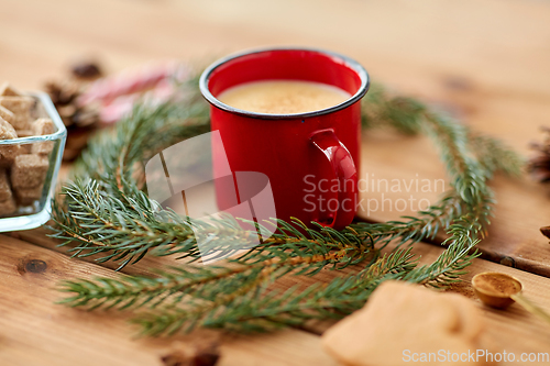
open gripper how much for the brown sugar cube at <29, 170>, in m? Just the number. 0.018
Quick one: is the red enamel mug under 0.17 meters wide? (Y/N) Y
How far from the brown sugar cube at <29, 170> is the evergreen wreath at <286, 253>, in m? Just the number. 0.138
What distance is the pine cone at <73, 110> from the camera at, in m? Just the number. 0.516
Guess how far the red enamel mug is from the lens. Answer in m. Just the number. 0.398
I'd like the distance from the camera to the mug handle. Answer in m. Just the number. 0.394
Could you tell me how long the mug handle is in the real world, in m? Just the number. 0.047
